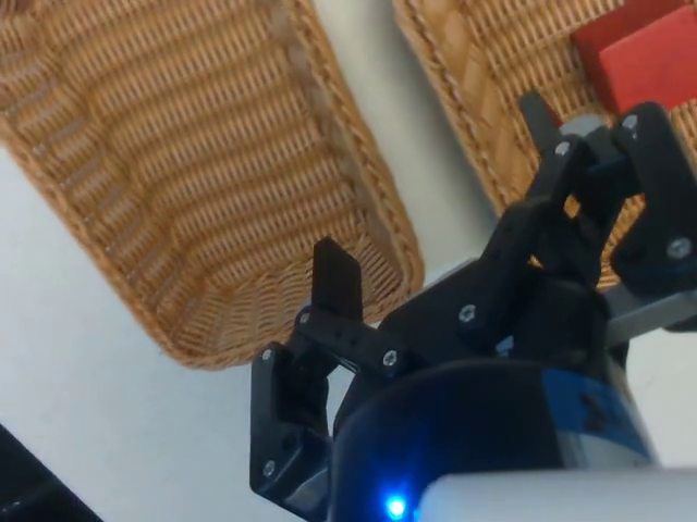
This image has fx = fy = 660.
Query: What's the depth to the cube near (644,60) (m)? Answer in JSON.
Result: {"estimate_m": 0.352}
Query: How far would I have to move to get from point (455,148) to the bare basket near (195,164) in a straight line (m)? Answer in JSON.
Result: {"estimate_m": 0.176}
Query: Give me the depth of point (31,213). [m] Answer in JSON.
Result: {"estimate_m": 0.484}
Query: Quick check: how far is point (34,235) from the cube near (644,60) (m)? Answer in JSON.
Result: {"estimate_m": 0.422}
